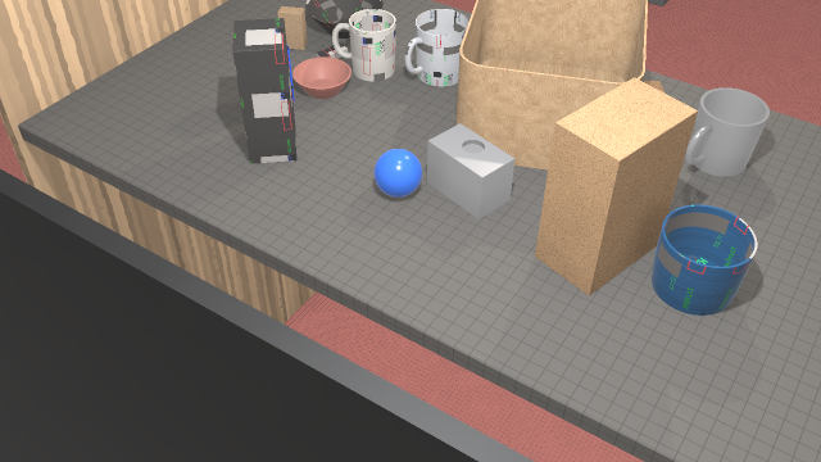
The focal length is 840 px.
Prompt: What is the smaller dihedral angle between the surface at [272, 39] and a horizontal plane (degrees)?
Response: 0

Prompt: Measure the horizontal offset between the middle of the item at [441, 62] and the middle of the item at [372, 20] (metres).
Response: 0.112

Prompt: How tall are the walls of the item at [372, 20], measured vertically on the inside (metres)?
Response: 0.089

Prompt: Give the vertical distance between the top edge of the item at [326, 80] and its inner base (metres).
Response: 0.029

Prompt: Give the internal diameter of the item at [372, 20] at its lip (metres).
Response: 0.069

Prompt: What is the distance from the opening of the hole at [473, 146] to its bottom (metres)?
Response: 0.007

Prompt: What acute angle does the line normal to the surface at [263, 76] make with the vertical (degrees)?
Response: 90

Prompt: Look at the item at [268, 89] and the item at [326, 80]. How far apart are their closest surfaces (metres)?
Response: 0.065

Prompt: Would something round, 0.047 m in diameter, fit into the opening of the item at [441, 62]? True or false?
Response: True

